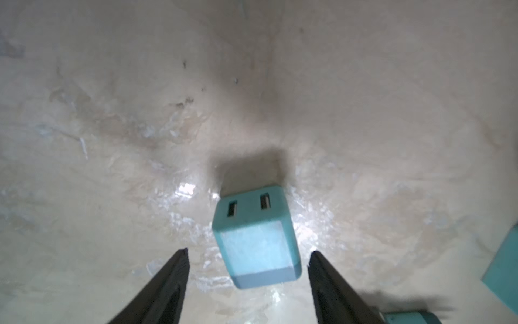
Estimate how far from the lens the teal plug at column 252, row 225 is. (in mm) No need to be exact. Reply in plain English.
About 87 mm.
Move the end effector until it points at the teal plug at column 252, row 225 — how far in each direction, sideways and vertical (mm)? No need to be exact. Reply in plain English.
Correction is 0 mm to the left and 22 mm up.
